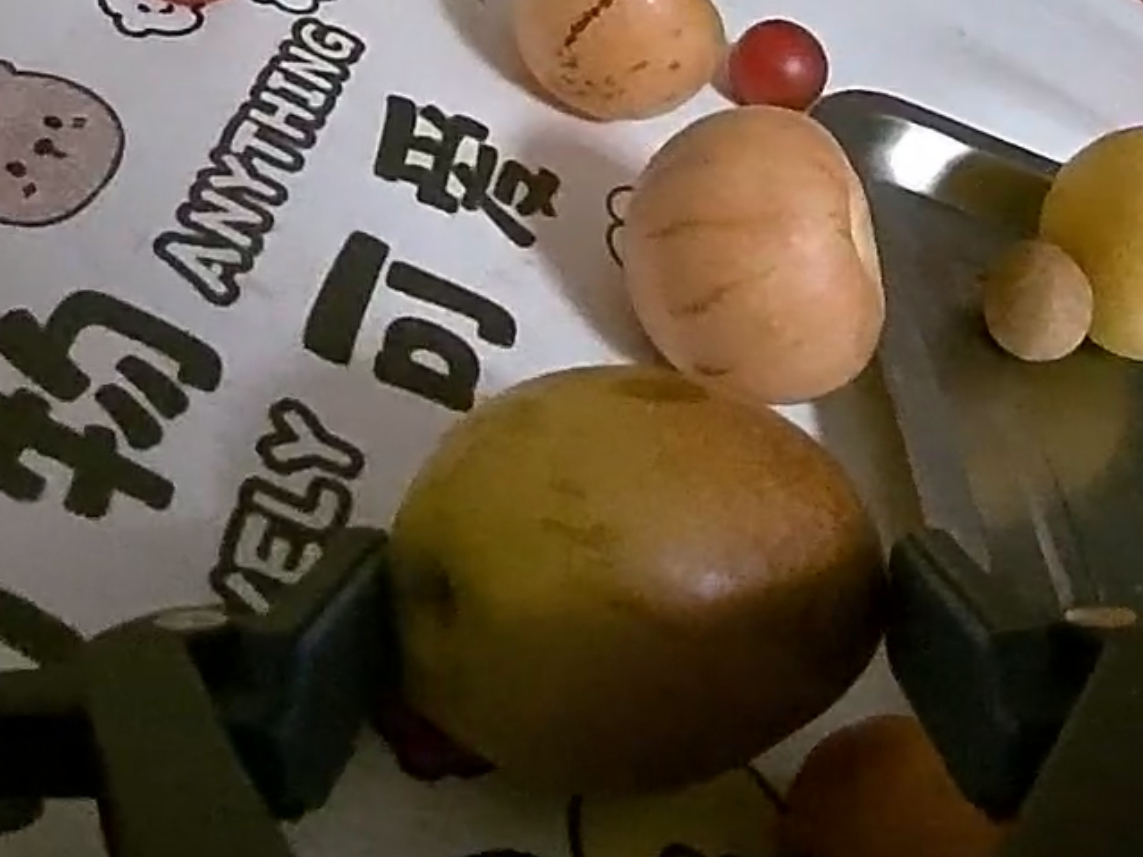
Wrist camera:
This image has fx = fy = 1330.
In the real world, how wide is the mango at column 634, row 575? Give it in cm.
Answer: 5.6
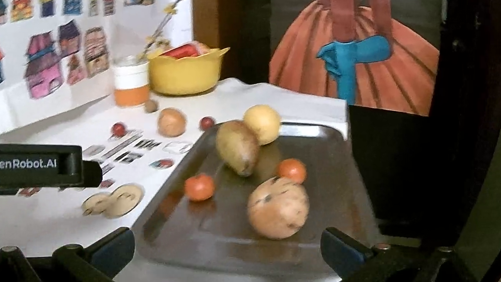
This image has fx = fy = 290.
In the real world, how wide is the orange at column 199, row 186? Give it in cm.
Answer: 3.2
